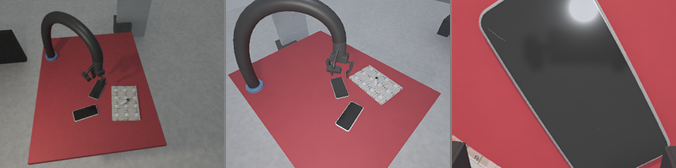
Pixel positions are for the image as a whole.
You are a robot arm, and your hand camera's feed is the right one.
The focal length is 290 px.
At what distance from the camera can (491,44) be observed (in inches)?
6.77

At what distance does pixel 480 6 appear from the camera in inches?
6.80

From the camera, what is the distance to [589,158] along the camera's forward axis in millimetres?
192

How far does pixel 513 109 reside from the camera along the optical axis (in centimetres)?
19.4

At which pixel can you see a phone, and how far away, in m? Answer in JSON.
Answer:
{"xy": [575, 75], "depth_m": 0.174}

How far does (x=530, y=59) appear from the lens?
17.3 cm
